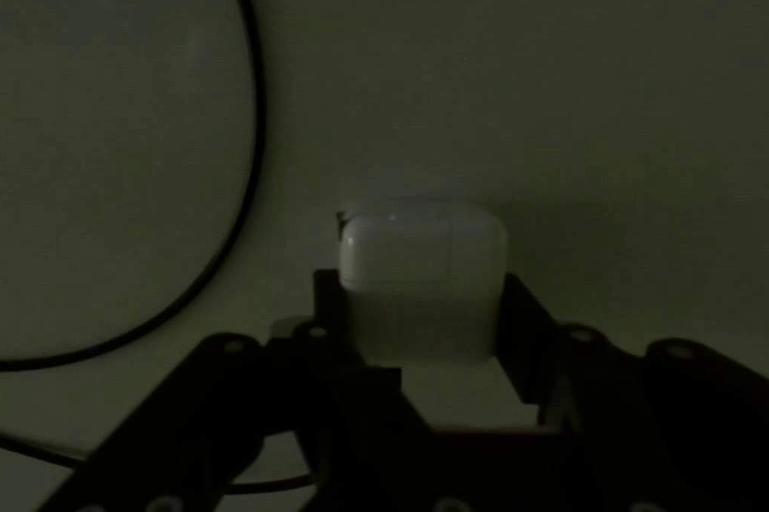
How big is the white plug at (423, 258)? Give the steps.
Real span ≈ 4.6 cm
Opposite edges: (423, 201), (423, 362)
Span in the image = 362 - 201 = 161 px
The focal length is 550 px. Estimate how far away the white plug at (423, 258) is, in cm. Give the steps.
Distance = focal length * real span / span in the image = 550 * 4.6 / 161 = 15.7 cm
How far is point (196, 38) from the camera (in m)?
0.157
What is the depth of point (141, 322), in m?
0.193
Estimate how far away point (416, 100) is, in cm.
16.6
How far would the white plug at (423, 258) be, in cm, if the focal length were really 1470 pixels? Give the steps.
Distance = focal length * real span / span in the image = 1470 * 4.6 / 161 = 42.0 cm
